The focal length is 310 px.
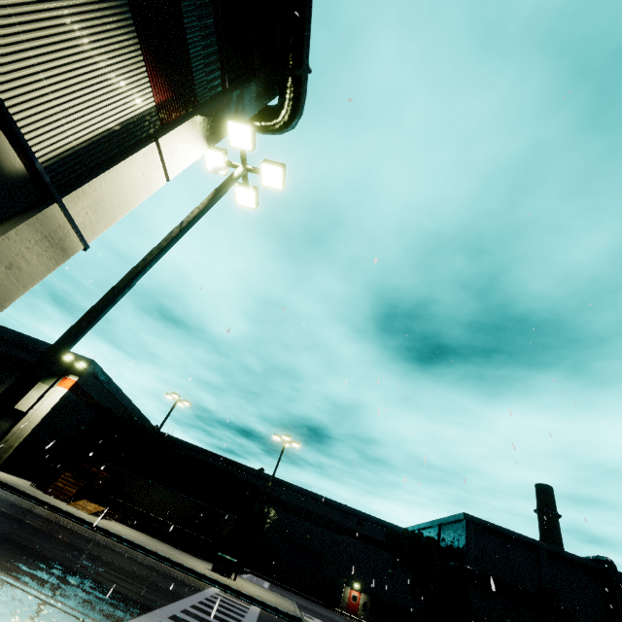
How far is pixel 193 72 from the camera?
23.6ft

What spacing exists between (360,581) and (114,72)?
53003mm

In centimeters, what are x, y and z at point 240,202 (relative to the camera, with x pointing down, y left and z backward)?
(-342, 223, -983)

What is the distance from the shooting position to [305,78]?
1025cm

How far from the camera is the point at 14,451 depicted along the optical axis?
26.6 m

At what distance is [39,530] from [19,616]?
36.4ft

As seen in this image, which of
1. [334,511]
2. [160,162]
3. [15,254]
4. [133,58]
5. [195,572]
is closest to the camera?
[15,254]

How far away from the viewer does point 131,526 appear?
26.3 m

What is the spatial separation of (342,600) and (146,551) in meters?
32.9

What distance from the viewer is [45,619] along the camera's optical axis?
5090mm

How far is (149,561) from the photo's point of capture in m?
16.6

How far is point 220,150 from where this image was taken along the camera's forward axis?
8.80 metres

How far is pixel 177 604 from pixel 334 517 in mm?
39285

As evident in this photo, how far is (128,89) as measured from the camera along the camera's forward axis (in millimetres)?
5742

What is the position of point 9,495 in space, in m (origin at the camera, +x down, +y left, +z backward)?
(10.73, 17.59, -18.12)

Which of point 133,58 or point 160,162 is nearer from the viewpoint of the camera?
point 133,58

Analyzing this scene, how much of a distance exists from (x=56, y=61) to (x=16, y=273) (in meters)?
3.14

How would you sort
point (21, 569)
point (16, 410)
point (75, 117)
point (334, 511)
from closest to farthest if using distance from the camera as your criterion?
point (75, 117) → point (21, 569) → point (16, 410) → point (334, 511)

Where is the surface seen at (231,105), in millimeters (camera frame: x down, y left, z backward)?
(-5716, 2203, -8648)

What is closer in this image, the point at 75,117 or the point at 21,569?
the point at 75,117

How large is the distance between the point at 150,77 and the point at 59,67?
191cm

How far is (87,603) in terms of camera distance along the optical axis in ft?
24.5

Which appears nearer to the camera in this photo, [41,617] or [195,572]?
[41,617]
